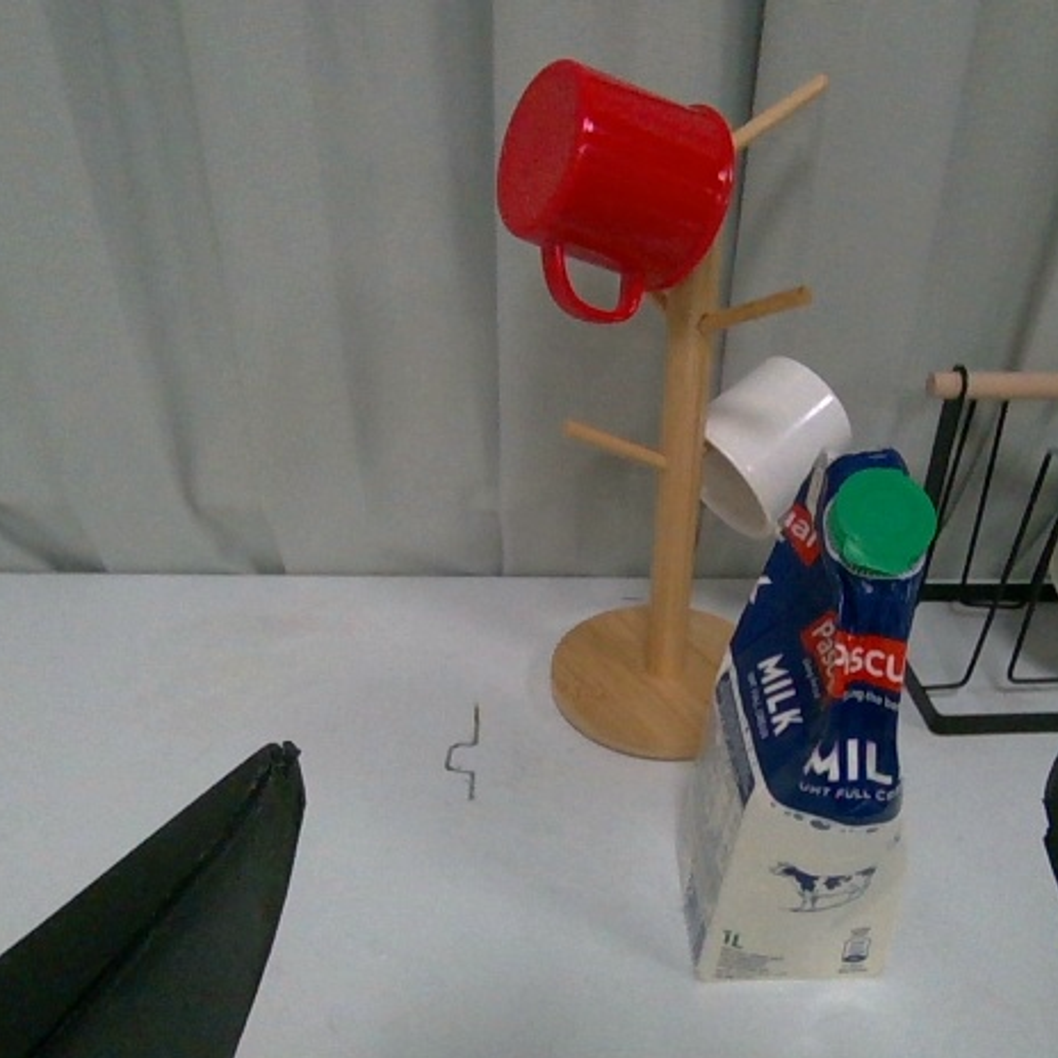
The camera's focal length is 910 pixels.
[INFO] the green cap/the cup at (616, 172) farther from lens: The cup
[INFO] width across the cup at (616, 172): 8.8 centimeters
[INFO] estimated width of the green cap: 2.9 centimeters
